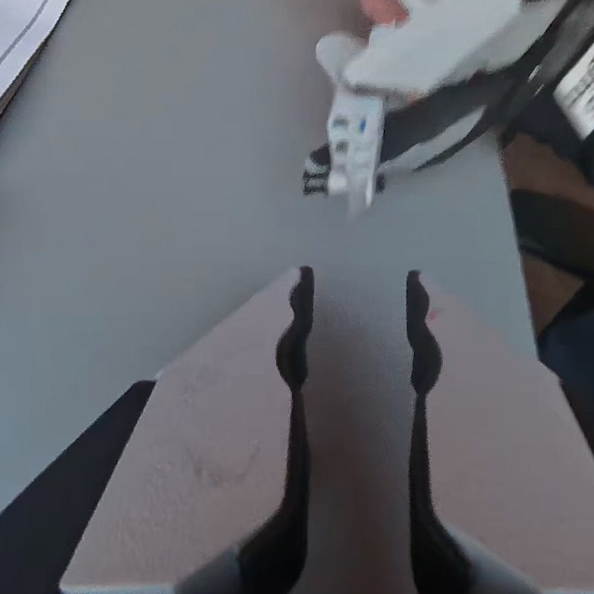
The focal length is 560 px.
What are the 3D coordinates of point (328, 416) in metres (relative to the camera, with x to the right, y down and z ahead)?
(0.013, 0.042, 0.192)

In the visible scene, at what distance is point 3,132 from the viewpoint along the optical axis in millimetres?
203

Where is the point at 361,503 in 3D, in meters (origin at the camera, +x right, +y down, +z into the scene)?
(0.023, 0.068, 0.179)

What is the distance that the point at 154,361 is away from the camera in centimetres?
17.9

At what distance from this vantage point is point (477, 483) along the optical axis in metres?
0.073

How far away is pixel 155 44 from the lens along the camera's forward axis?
0.851 feet

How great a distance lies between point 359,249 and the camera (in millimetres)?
244

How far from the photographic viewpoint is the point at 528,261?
1049 mm

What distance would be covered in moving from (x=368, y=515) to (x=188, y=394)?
0.357ft

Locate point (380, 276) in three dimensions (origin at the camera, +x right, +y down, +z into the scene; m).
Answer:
(0.039, -0.008, 0.240)

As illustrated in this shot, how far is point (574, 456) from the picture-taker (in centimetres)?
7.5

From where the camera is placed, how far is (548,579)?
6.0 cm

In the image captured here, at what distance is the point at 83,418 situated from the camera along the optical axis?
6.35 inches
